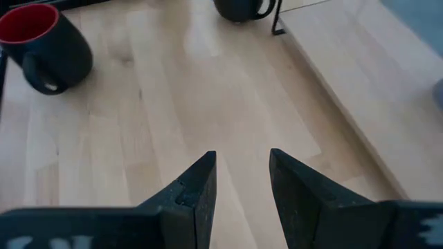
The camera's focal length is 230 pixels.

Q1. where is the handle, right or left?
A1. left

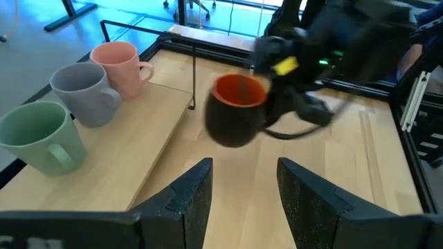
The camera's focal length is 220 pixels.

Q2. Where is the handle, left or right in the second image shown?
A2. left

